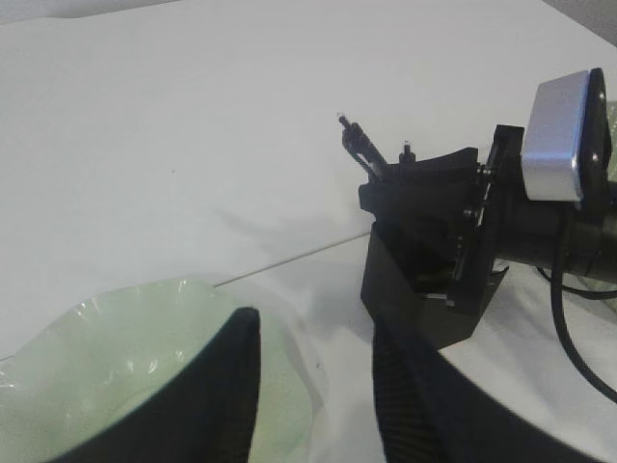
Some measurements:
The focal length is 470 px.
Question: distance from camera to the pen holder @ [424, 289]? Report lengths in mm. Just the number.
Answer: 330

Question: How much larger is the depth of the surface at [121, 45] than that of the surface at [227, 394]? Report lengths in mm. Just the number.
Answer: 651

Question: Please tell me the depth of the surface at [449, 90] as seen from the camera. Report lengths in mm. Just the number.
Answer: 664

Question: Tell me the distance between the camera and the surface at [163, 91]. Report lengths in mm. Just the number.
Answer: 655

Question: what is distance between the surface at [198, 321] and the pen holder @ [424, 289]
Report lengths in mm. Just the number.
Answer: 181

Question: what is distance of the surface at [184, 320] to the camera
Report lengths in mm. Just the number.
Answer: 384

